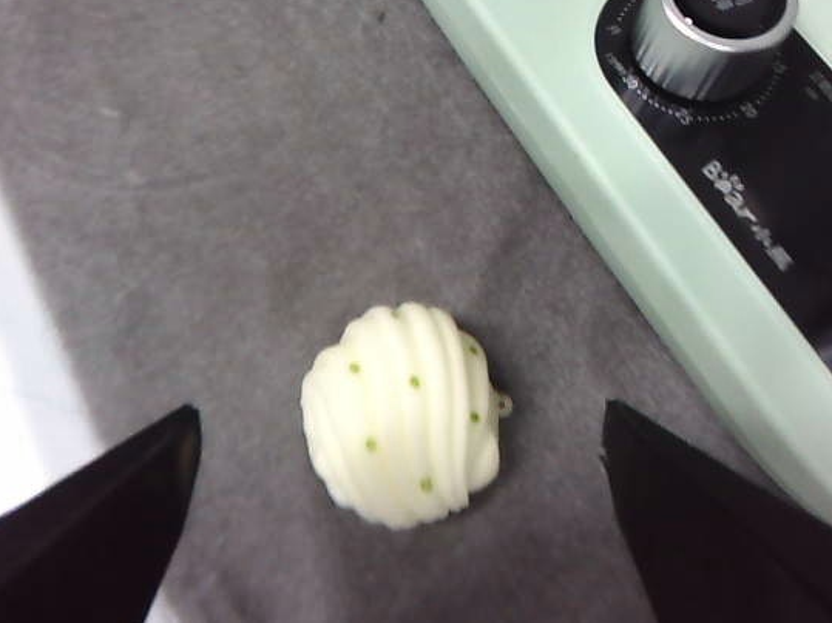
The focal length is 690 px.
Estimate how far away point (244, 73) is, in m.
0.242
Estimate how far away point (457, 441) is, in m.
0.163
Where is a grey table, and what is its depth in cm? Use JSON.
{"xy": [206, 170], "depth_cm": 22.9}
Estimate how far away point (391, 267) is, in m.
0.216
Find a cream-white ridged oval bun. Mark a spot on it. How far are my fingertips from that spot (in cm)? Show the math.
Where the fingertips would meet: pixel (406, 426), depth: about 12.3 cm
Cream-white ridged oval bun: pixel (403, 415), depth: about 16.3 cm
Forward = object depth - fingertip depth = 16.3 - 12.3 = 4.0 cm
Right of the fingertips: about 0.0 cm
Down from the fingertips: about 0.7 cm
Distance = sqrt(forward^2 + right^2 + down^2) = sqrt(4.0^2 + 0.0^2 + 0.7^2) = 4.1 cm
